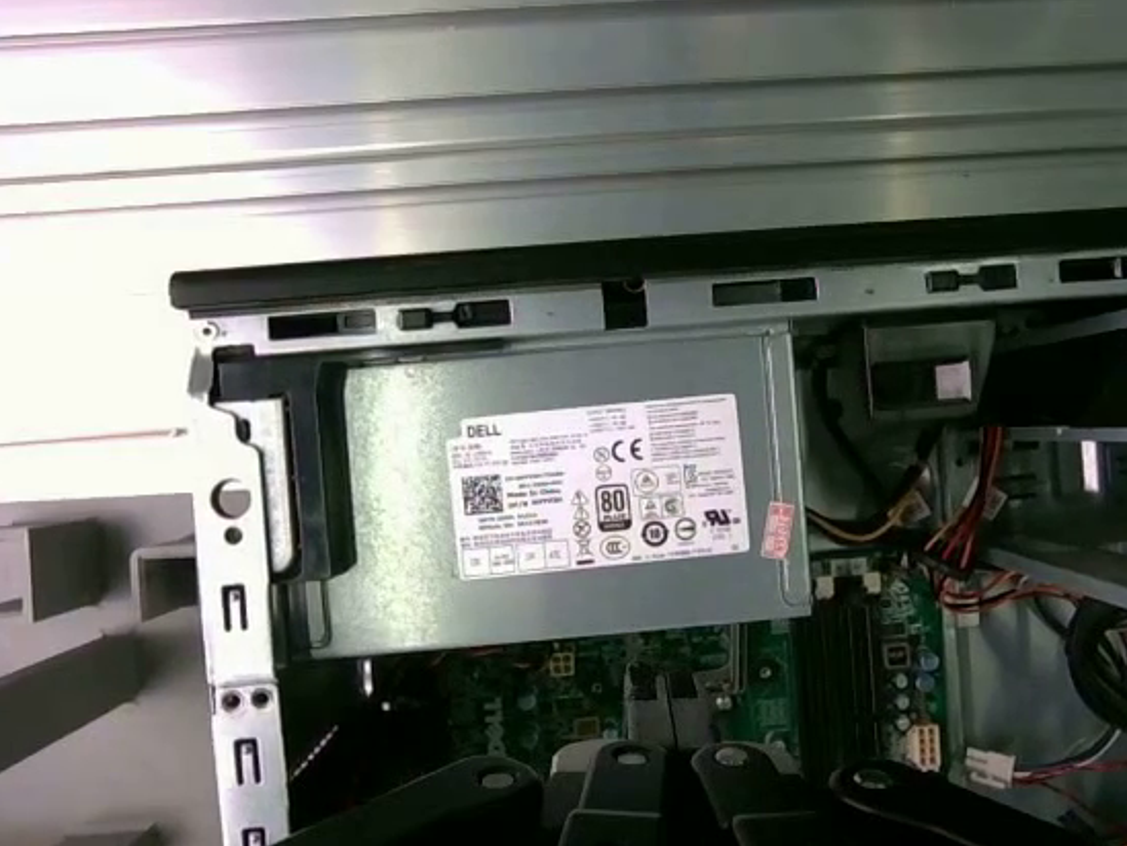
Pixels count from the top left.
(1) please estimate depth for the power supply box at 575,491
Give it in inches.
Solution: 8.5in.
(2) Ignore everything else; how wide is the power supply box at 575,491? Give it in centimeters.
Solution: 7.6cm.
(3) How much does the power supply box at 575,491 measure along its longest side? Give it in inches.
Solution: 4.7in.
